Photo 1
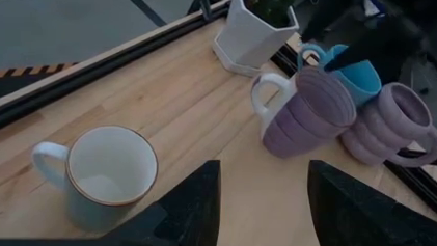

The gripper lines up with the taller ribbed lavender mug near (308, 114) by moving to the right.
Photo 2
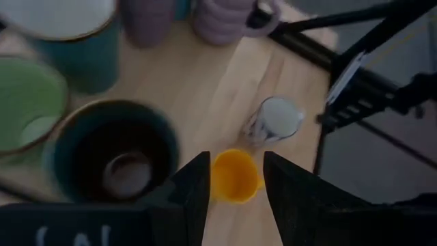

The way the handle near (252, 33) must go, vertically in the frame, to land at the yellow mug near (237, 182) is down.
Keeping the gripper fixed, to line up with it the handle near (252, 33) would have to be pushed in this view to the left.
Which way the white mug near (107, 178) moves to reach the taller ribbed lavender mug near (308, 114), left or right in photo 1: right.
